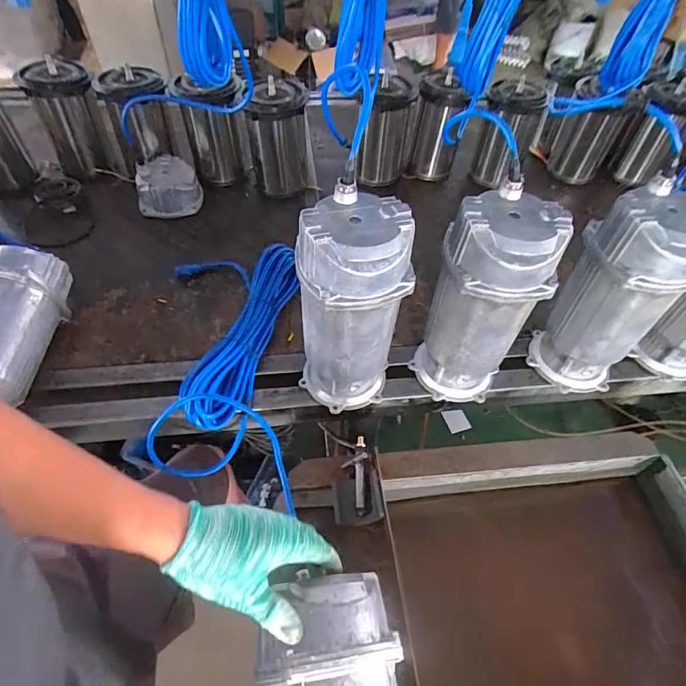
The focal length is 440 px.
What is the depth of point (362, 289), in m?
0.522
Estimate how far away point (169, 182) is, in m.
0.905
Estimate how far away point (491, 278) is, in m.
0.544
